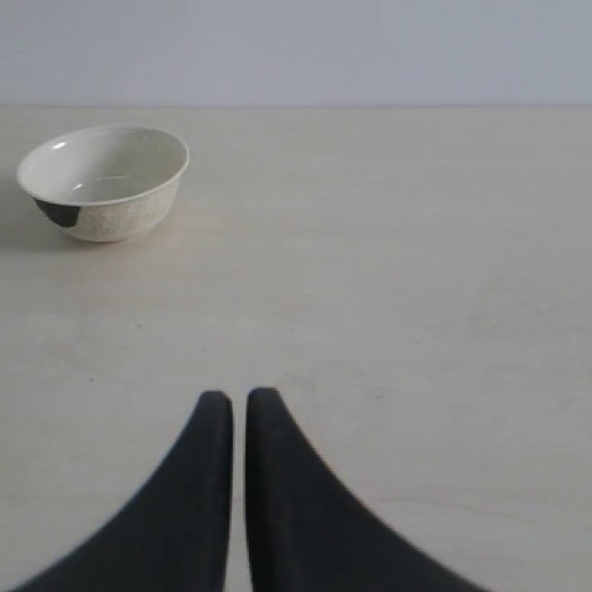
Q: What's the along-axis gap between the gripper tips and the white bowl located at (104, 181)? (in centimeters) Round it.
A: 40
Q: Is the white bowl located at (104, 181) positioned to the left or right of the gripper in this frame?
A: left
